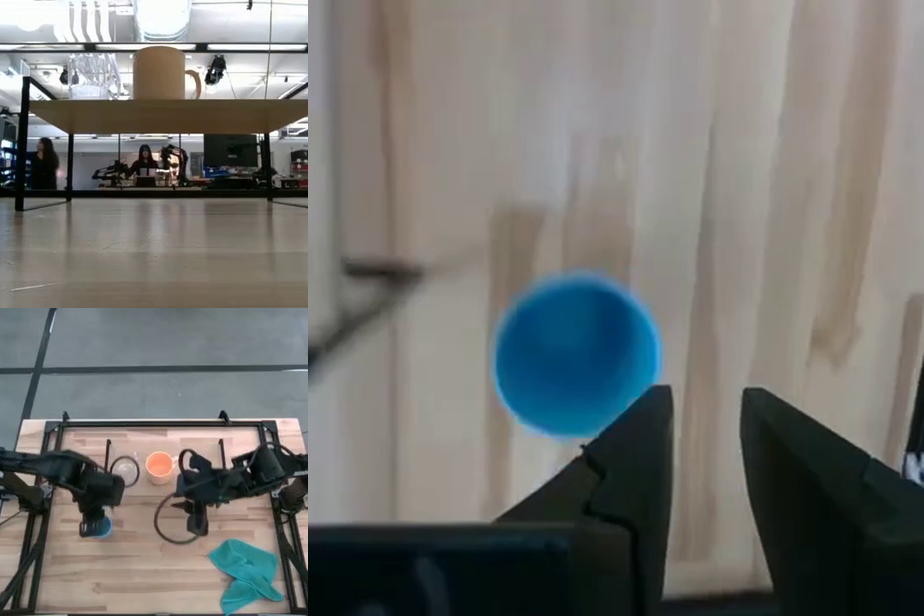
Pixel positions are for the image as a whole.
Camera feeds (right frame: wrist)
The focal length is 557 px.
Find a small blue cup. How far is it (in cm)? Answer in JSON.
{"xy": [577, 356], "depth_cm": 31.6}
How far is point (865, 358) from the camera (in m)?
0.409
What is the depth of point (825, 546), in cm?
6.5
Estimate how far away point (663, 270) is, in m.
0.361
